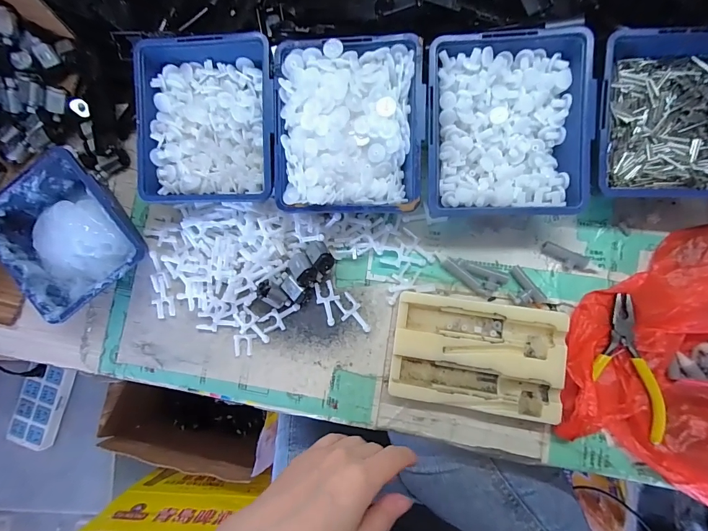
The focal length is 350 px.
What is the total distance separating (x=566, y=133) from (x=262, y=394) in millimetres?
349

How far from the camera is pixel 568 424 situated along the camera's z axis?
0.902 feet

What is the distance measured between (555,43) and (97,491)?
3.428 feet

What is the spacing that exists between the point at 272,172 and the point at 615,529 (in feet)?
2.35

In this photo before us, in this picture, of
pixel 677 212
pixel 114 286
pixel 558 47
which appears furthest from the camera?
pixel 114 286

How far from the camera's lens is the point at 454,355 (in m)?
0.29

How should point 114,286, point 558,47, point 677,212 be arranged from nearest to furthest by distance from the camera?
point 558,47 < point 677,212 < point 114,286

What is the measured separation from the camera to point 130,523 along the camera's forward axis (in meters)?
0.62

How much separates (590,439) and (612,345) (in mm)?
81

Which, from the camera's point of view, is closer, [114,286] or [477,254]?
[477,254]

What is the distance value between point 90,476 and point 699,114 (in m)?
1.10

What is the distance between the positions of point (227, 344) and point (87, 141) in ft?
0.84

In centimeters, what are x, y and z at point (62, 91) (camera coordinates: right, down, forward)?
(-29.4, -17.5, 35.0)

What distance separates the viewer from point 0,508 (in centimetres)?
77.6

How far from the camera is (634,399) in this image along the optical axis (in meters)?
0.28

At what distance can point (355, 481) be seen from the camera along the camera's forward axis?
0.736ft

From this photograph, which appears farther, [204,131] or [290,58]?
[204,131]

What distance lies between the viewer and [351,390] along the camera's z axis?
318 millimetres

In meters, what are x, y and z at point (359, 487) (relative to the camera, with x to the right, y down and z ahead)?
(0.003, 0.142, 0.222)

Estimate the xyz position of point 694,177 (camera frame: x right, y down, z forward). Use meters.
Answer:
(0.264, -0.068, 0.270)

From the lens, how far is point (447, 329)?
298 mm

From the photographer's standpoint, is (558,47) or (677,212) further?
(677,212)

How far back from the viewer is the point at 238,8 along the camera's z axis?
35.0 cm
